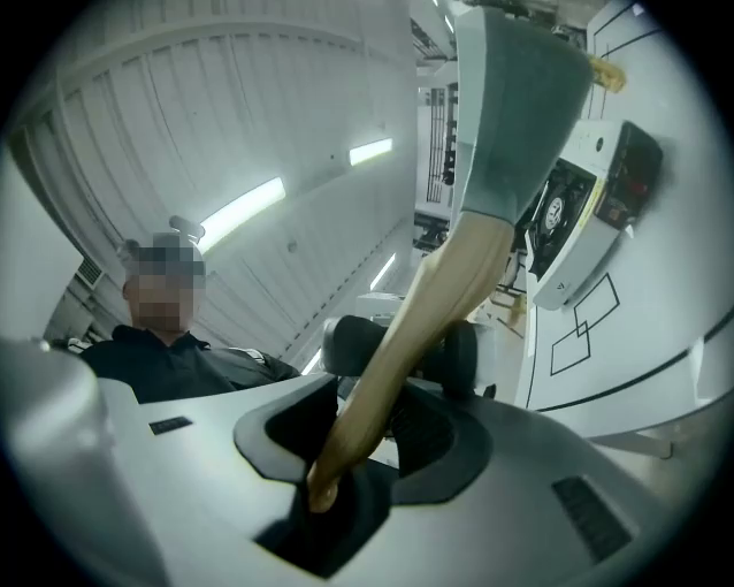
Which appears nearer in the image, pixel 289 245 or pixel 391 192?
pixel 289 245

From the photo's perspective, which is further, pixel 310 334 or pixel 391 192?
pixel 391 192

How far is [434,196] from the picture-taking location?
5971mm

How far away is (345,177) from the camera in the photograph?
2008 mm

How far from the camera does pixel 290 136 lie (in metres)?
1.336

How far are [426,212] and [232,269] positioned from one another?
6.669 m

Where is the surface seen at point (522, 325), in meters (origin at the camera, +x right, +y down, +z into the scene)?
(1.824, 0.382, 1.623)

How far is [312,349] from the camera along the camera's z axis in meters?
2.848

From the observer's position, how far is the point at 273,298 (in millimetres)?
2043

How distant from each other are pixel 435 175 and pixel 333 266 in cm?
564.9

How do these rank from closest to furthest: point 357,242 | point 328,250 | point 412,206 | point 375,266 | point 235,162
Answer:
point 235,162, point 328,250, point 357,242, point 375,266, point 412,206

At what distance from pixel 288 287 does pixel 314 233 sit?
81.0 cm

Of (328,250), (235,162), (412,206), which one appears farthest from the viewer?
(412,206)

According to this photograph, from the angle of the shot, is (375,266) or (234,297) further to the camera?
(375,266)

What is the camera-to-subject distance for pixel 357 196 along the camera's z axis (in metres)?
2.623

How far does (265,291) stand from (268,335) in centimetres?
66.7

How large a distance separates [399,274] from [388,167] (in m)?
2.813

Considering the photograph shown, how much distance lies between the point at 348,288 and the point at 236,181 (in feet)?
7.840

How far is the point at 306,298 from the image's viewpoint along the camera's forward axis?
2.575m

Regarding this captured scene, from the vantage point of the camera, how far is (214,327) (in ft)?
4.812

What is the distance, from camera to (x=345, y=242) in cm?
287.2

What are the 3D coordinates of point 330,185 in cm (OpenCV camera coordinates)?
(-43.6, -129.2, 186.1)

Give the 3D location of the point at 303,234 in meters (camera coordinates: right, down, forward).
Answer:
(-0.814, -0.754, 2.071)
